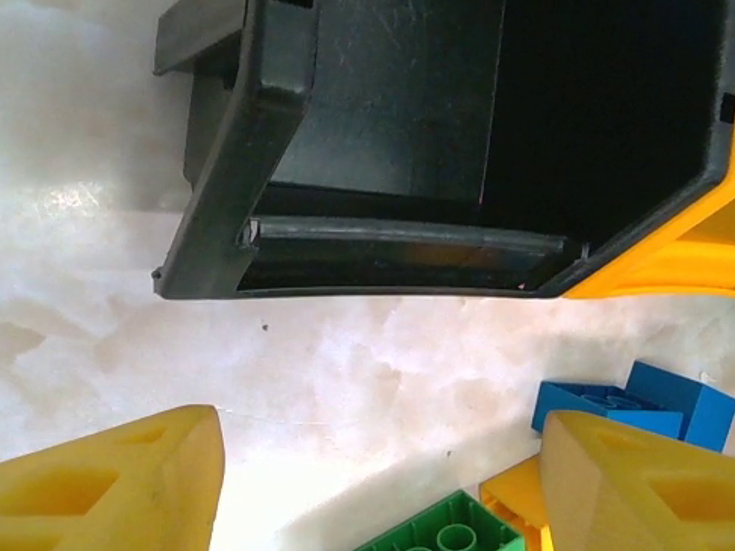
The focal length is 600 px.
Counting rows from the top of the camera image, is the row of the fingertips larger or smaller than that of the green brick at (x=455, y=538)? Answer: smaller
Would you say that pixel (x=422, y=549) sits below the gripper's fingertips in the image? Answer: yes
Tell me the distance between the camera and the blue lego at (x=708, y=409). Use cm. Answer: 24.2
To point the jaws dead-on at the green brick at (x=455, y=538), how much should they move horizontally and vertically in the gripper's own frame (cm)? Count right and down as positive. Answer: 2.5, 11.1
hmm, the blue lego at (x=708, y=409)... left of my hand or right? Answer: right
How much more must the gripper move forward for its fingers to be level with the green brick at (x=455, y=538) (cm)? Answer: 6.3
